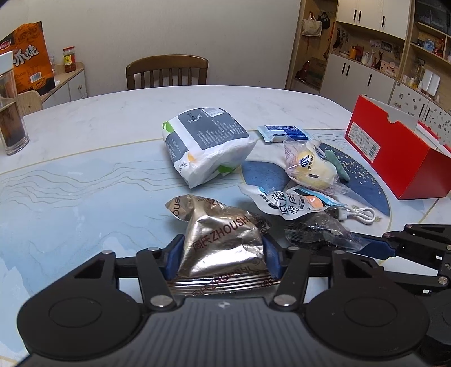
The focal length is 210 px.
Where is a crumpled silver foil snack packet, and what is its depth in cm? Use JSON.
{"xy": [223, 243], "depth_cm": 13.2}
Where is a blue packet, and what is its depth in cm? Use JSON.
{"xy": [282, 133], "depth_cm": 34.3}
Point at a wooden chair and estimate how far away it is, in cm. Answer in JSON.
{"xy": [167, 63], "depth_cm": 93.3}
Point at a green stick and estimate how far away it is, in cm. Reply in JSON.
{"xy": [337, 166], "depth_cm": 24.8}
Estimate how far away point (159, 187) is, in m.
0.232
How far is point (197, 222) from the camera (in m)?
0.136
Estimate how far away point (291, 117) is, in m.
0.453
